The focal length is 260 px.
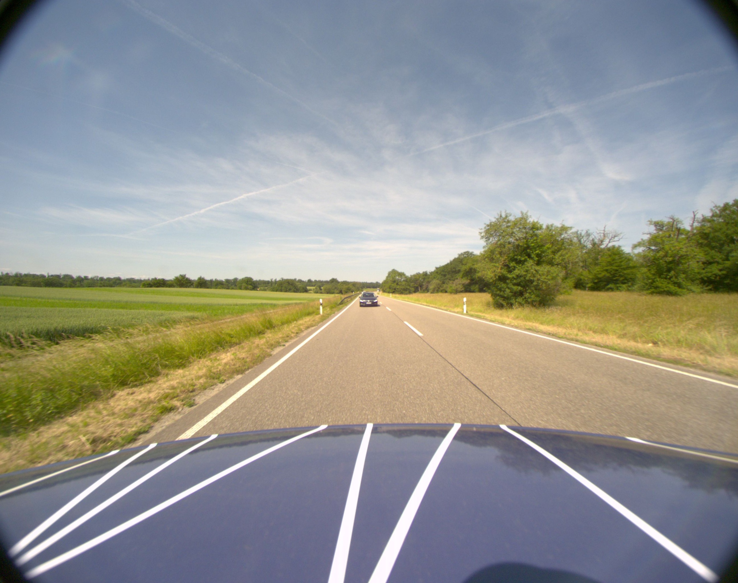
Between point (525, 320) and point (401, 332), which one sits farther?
point (525, 320)

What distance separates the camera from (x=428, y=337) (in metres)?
9.07

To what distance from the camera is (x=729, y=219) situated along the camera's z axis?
129ft

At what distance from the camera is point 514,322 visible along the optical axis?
13.4 metres

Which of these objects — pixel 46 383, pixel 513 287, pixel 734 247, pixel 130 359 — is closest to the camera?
pixel 46 383

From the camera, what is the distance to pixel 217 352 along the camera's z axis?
761cm

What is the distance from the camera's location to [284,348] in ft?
26.3

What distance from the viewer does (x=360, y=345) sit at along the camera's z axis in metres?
8.10

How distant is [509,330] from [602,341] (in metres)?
2.79

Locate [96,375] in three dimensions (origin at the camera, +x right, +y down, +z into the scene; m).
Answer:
(-4.76, 1.40, 4.50)

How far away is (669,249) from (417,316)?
33.9 meters

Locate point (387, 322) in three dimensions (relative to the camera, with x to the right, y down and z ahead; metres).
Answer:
(0.92, 1.47, 13.65)

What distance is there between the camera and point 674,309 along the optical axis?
52.7ft

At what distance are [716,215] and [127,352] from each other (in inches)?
2623

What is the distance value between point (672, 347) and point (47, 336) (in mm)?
22097

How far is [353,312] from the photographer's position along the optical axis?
20754 millimetres

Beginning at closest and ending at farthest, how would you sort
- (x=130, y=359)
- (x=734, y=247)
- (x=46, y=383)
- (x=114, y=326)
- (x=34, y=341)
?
(x=46, y=383)
(x=130, y=359)
(x=34, y=341)
(x=114, y=326)
(x=734, y=247)

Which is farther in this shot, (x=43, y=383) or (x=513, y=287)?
(x=513, y=287)

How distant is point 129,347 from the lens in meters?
6.34

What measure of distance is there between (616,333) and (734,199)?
191 feet

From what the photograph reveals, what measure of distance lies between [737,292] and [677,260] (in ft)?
56.1

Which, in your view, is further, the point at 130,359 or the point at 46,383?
the point at 130,359

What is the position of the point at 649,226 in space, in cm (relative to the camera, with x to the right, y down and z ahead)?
(3995, -969, 3705)
